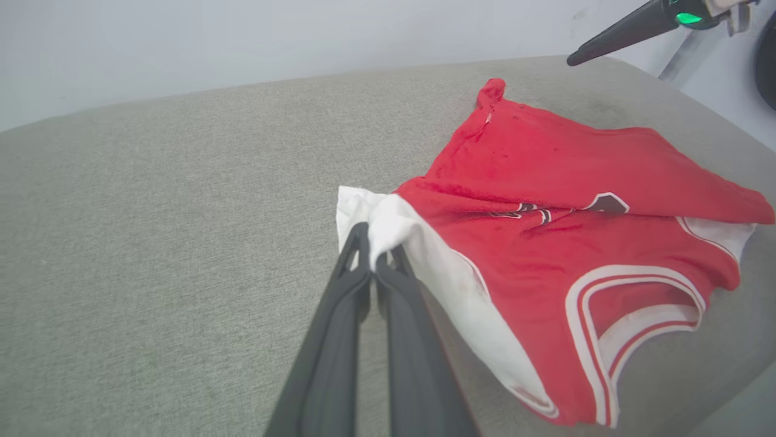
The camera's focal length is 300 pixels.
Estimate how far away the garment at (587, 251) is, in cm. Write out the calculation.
Actual span ≈ 25.8 cm
Opposite edges: (453, 134), (678, 330)
Apparent span = sqrt((678 - 453)^2 + (330 - 134)^2) = 298 px
Depth = focal length * actual span / apparent span = 300 * 25.8 / 298 = 26.0 cm
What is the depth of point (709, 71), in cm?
83.5
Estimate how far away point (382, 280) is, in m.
0.077
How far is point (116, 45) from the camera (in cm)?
48.1
